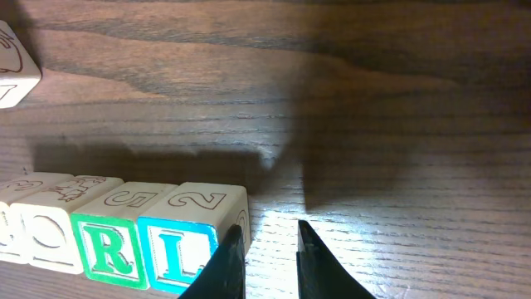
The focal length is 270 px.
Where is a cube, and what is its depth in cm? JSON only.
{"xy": [185, 223], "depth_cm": 8.7}
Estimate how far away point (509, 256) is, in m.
0.091
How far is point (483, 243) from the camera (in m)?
0.092
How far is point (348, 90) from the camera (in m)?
0.090
